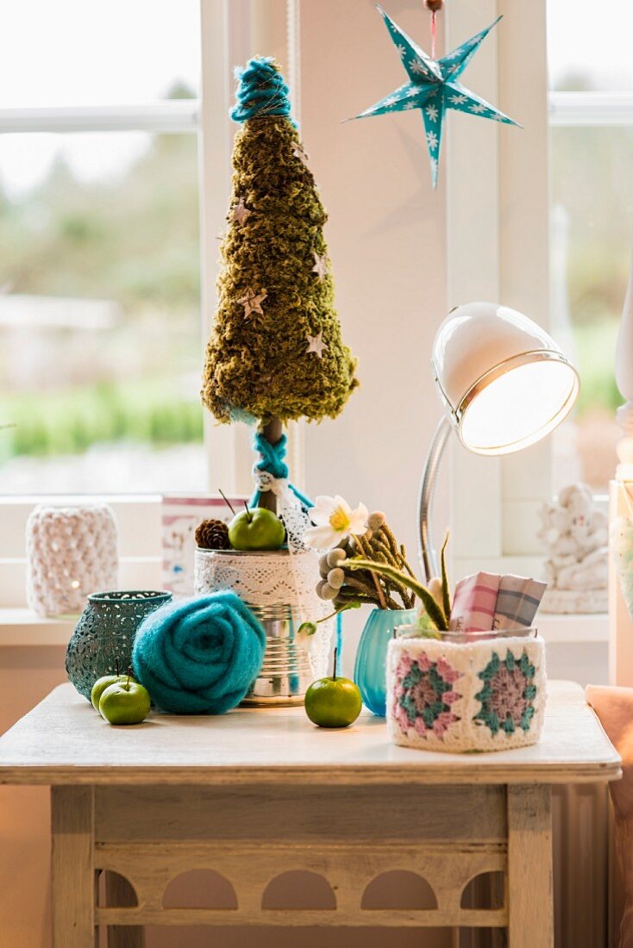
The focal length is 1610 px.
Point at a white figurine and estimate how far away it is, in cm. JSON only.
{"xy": [574, 551], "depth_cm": 189.0}
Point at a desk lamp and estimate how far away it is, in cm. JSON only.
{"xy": [491, 391], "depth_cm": 159.6}
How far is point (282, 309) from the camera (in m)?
1.606
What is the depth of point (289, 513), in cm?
163.5
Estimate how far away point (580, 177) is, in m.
2.021
